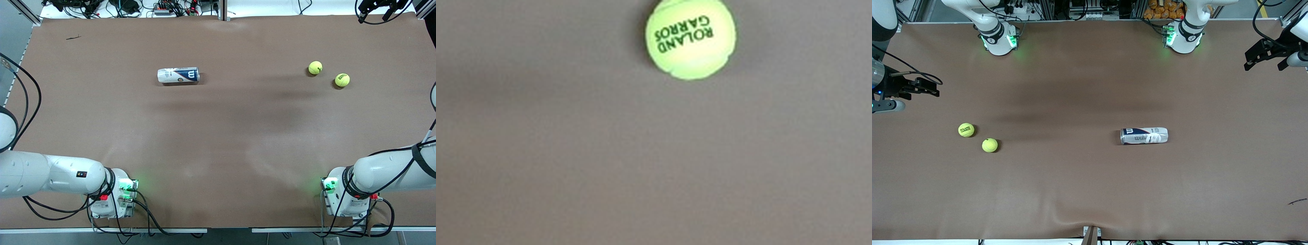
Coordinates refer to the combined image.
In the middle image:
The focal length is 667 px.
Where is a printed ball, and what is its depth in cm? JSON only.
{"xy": [689, 35], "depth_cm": 48.5}
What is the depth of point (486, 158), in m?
0.584
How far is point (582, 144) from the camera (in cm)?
57.7
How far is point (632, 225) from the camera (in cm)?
59.8
